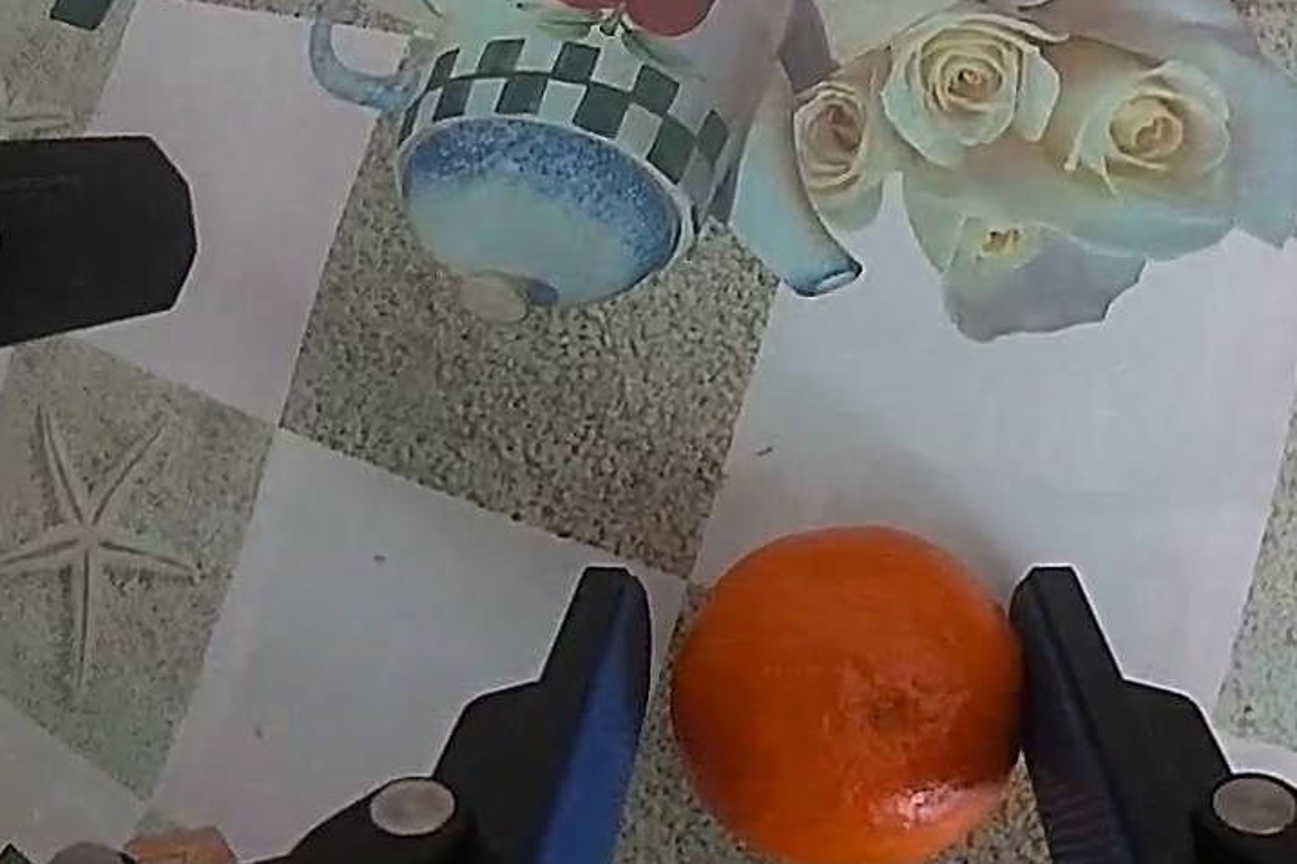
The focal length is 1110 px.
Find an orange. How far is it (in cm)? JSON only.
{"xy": [846, 729], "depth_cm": 9.9}
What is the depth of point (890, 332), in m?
0.138
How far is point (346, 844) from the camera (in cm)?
7.0
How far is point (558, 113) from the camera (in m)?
0.151
